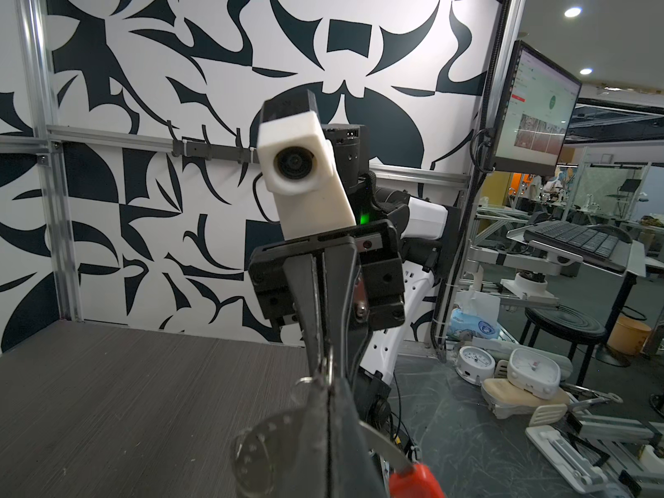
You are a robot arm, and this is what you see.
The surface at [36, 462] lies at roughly 42.1 cm from the camera.
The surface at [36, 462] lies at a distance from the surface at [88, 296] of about 45.6 cm.
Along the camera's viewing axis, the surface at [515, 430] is 57.1 cm out.
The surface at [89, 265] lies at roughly 74.7 cm from the camera.
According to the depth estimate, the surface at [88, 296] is 76.8 cm from the camera.
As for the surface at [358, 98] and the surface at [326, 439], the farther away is the surface at [358, 98].
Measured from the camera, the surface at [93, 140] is 64.2 cm away.
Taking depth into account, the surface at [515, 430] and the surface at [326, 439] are 68.5 cm apart.
